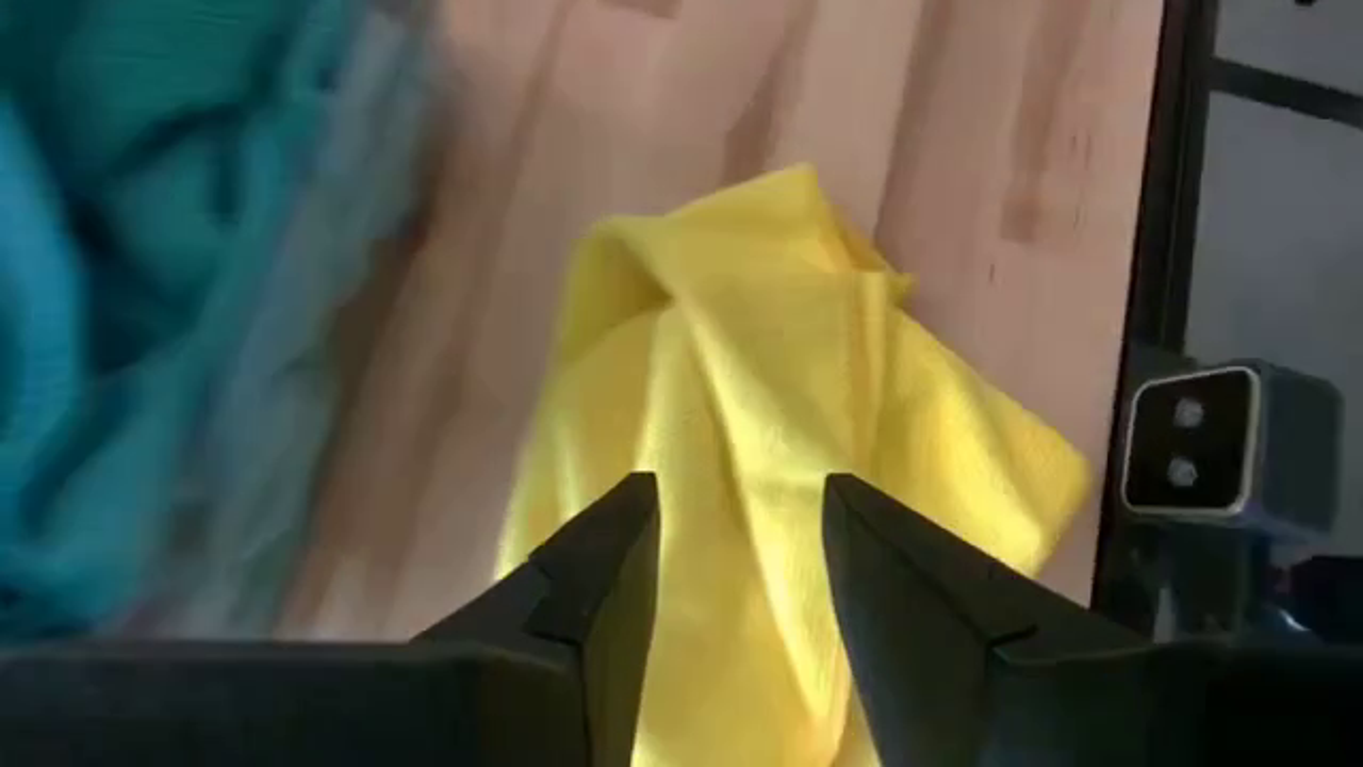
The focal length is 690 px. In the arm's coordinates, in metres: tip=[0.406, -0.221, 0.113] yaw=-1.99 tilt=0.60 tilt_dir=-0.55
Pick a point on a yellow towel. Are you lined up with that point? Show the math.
Yellow towel: at (750, 376)
Spot straight below the gripper: (699, 531)
Offset right in the image ≈ 0.013 m
Offset up in the image ≈ 0.041 m
Image right, in the arm's axes = (cos(yaw), sin(yaw)) = (cos(-1.99), sin(-1.99)) = (-0.407, -0.913)
Image up, in the arm's axes = (-sin(yaw), cos(yaw)) = (0.913, -0.407)
Move = offset right · image right + offset up · image up = 0.013 · (-0.407, -0.913) + 0.041 · (0.913, -0.407) = (0.032, -0.029) m
Goal = tip + move = (0.406, -0.221) + (0.032, -0.029) = (0.438, -0.250) m
Length of the move = √(0.032² + (-0.029)²) = 0.043 m
Lined up (within 0.02 m)? 0.043 ≥ 0.02, so no
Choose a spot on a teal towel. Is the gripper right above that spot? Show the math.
Teal towel: at (162, 92)
Spot straight below the gripper: (699, 531)
Offset right in the image ≈ -0.116 m
Offset up in the image ≈ 0.086 m
Image right, in the arm's axes = (cos(yaw), sin(yaw)) = (cos(-1.99), sin(-1.99)) = (-0.407, -0.913)
Image up, in the arm's axes = (-sin(yaw), cos(yaw)) = (0.913, -0.407)
Move = offset right · image right + offset up · image up = -0.116 · (-0.407, -0.913) + 0.086 · (0.913, -0.407) = (0.126, 0.071) m
Goal = tip + move = (0.406, -0.221) + (0.126, 0.071) = (0.532, -0.150) m
Length of the move = √(0.126² + 0.071²) = 0.145 m
Lined up (within 0.02 m)? 0.145 ≥ 0.02, so no
